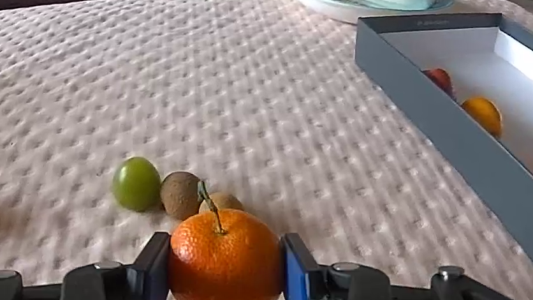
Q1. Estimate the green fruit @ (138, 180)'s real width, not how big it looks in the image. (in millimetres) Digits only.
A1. 26

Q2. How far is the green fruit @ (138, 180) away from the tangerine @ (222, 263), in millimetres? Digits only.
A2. 125

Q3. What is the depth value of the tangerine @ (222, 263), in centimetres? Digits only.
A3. 13.6

